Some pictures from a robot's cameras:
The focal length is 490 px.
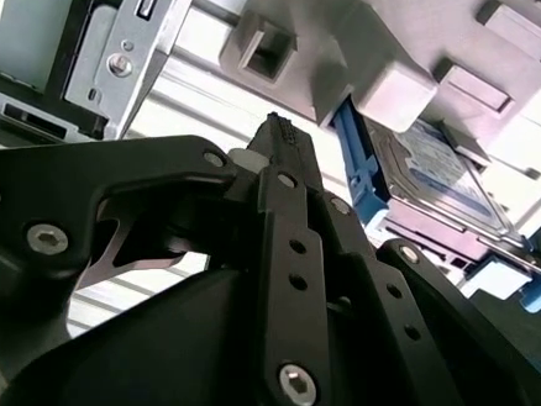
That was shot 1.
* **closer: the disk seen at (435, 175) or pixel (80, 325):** the disk seen at (435, 175)
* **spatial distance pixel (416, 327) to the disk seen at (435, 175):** 21.3 centimetres
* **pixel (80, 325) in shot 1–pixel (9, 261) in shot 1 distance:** 47.7 centimetres
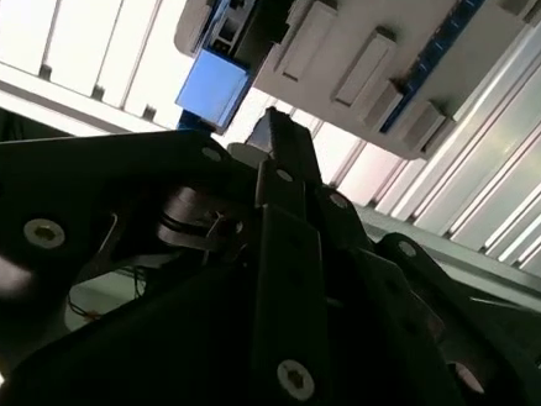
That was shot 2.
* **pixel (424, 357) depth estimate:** 8.2 centimetres
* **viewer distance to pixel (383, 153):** 39.0 centimetres
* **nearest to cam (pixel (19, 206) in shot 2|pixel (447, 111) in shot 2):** pixel (19, 206) in shot 2
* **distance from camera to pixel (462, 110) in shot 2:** 36.8 centimetres
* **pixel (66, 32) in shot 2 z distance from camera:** 32.8 centimetres
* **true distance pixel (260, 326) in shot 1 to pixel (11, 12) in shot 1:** 17.7 centimetres
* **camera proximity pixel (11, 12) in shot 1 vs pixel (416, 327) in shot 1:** pixel (416, 327) in shot 1
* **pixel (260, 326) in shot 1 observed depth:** 7.2 centimetres
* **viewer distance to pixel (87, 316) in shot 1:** 50.0 centimetres
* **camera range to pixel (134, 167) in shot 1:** 9.8 centimetres
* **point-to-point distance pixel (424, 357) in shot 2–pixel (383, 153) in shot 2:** 32.2 centimetres
